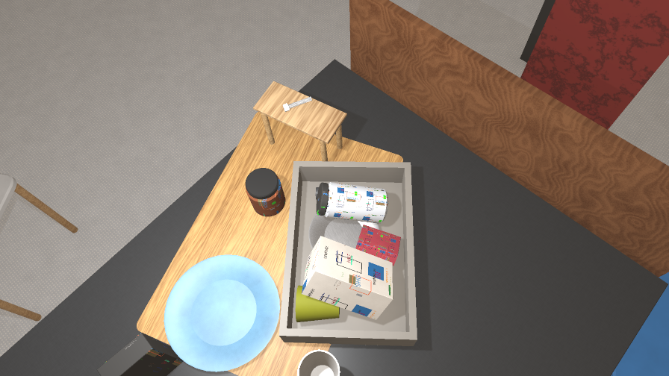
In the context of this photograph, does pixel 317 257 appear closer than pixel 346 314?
Yes

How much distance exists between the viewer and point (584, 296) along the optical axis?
3.355 feet

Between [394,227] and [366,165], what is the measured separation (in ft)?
0.498

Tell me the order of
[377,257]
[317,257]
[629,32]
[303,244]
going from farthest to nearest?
1. [629,32]
2. [303,244]
3. [377,257]
4. [317,257]

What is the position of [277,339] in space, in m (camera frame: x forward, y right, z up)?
(1.009, -0.116, -0.308)

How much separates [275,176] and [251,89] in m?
1.490

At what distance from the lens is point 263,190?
104.5 centimetres

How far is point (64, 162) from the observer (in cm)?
230.5

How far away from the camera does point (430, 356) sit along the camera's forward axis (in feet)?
3.226

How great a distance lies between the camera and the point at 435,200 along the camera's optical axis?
3.720 feet

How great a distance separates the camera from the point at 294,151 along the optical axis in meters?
1.206

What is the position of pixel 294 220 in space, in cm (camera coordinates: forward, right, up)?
(104.3, -8.4, -6.8)

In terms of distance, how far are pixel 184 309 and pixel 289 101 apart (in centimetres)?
49.7

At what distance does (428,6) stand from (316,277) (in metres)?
2.142

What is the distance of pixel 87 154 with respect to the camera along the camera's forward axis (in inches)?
91.28

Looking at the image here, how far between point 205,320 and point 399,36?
2.578ft

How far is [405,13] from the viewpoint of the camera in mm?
1141

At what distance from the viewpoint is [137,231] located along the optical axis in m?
2.133

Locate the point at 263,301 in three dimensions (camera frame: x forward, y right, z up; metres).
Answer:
(1.035, -0.147, -0.236)

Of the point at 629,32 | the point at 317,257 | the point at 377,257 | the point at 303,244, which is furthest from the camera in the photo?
the point at 629,32

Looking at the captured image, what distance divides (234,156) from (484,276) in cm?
64.2

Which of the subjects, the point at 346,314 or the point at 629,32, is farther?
the point at 629,32
